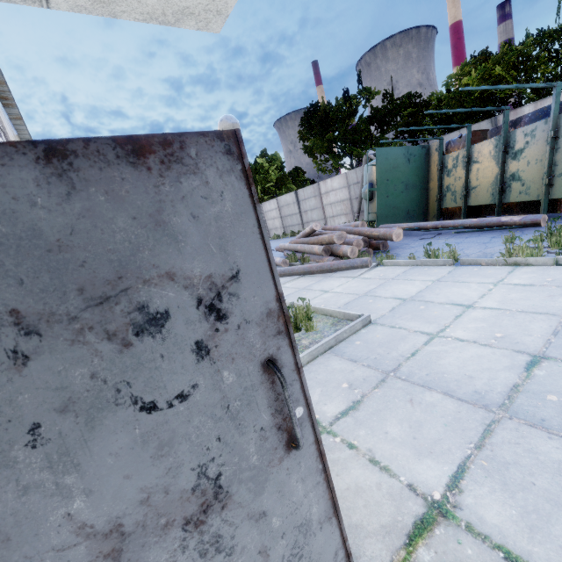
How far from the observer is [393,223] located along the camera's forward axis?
40.7 ft

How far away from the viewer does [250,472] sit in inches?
44.2

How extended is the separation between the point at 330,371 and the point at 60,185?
3.22m

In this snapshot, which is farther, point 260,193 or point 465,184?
point 260,193

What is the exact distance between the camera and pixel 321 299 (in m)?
6.18

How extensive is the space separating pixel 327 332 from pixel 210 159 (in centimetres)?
386

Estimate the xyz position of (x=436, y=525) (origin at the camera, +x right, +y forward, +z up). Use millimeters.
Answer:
(911, 1643, -1430)

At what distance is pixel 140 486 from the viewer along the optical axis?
2.94 feet

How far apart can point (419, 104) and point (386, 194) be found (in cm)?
1294

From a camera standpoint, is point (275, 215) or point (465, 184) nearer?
point (465, 184)

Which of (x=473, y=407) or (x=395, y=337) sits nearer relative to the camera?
(x=473, y=407)

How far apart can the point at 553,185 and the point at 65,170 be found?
397 inches

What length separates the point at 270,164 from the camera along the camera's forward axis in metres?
30.4

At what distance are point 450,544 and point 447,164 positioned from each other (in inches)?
488

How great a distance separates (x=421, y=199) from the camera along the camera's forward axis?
1230 cm

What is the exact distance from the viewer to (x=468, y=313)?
395cm

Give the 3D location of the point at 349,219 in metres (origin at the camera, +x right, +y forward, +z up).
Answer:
(5.03, 20.48, 4.51)

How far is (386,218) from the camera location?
12328mm

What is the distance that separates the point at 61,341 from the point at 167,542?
77 centimetres

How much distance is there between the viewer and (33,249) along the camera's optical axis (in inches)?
28.7

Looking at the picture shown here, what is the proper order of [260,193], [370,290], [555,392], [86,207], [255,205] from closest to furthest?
[86,207] → [255,205] → [555,392] → [370,290] → [260,193]

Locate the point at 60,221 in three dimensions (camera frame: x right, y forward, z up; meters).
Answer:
(-0.59, 0.76, 0.16)

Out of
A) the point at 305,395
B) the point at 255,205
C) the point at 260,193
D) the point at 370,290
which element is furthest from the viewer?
the point at 260,193
